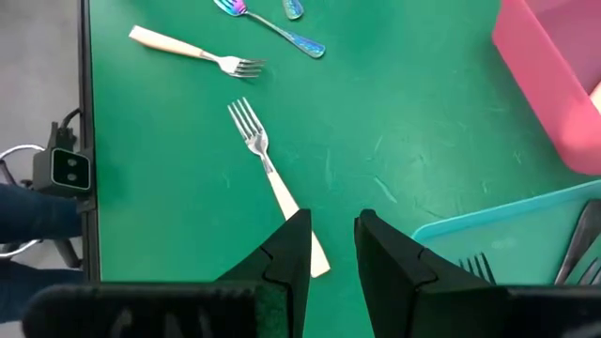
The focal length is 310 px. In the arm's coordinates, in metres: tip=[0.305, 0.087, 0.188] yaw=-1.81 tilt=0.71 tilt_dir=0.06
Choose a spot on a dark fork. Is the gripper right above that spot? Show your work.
Dark fork: at (472, 264)
Spot straight below the gripper: (365, 252)
Offset right in the picture: about 0.089 m
Offset up in the picture: about -0.011 m
Picture right, in the arm's axes = (cos(yaw), sin(yaw)) = (cos(-1.81), sin(-1.81)) = (-0.237, -0.972)
Picture up, in the arm's axes = (-sin(yaw), cos(yaw)) = (0.972, -0.237)
Move = offset right * picture right + offset up * picture up = 0.089 * (-0.237, -0.972) + (-0.011) * (0.972, -0.237) = (-0.032, -0.084) m
New position = tip + move = (0.305, 0.087) + (-0.032, -0.084) = (0.273, 0.003) m
Length of the move = sqrt((-0.032)^2 + (-0.084)^2) = 0.090 m
Lined up (within 0.02 m)? 0.090 >= 0.02, so no
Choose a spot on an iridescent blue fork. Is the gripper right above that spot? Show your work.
Iridescent blue fork: at (312, 51)
Spot straight below the gripper: (365, 252)
Offset right in the picture: about -0.047 m
Offset up in the picture: about 0.222 m
Picture right, in the arm's axes = (cos(yaw), sin(yaw)) = (cos(-1.81), sin(-1.81)) = (-0.237, -0.972)
Picture up, in the arm's axes = (-sin(yaw), cos(yaw)) = (0.972, -0.237)
Move = offset right * picture right + offset up * picture up = -0.047 * (-0.237, -0.972) + 0.222 * (0.972, -0.237) = (0.227, -0.007) m
New position = tip + move = (0.305, 0.087) + (0.227, -0.007) = (0.532, 0.080) m
Length of the move = sqrt(0.227^2 + (-0.007)^2) = 0.227 m
Lined up (within 0.02 m)? 0.227 >= 0.02, so no
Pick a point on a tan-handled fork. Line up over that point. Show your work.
Tan-handled fork: at (238, 67)
Spot straight below the gripper: (365, 252)
Offset right in the picture: about -0.135 m
Offset up in the picture: about 0.212 m
Picture right, in the arm's axes = (cos(yaw), sin(yaw)) = (cos(-1.81), sin(-1.81)) = (-0.237, -0.972)
Picture up, in the arm's axes = (-sin(yaw), cos(yaw)) = (0.972, -0.237)
Move = offset right * picture right + offset up * picture up = -0.135 * (-0.237, -0.972) + 0.212 * (0.972, -0.237) = (0.238, 0.081) m
New position = tip + move = (0.305, 0.087) + (0.238, 0.081) = (0.543, 0.168) m
Length of the move = sqrt(0.238^2 + 0.081^2) = 0.251 m
Lined up to begin with (within 0.02 m)? 0.251 >= 0.02, so no
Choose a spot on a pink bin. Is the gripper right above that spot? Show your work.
Pink bin: at (566, 41)
Spot straight below the gripper: (365, 252)
Offset right in the picture: about 0.204 m
Offset up in the picture: about 0.195 m
Picture right, in the arm's axes = (cos(yaw), sin(yaw)) = (cos(-1.81), sin(-1.81)) = (-0.237, -0.972)
Picture up, in the arm's axes = (-sin(yaw), cos(yaw)) = (0.972, -0.237)
Move = offset right * picture right + offset up * picture up = 0.204 * (-0.237, -0.972) + 0.195 * (0.972, -0.237) = (0.141, -0.245) m
New position = tip + move = (0.305, 0.087) + (0.141, -0.245) = (0.446, -0.158) m
Length of the move = sqrt(0.141^2 + (-0.245)^2) = 0.283 m
Lined up (within 0.02 m)? 0.283 >= 0.02, so no
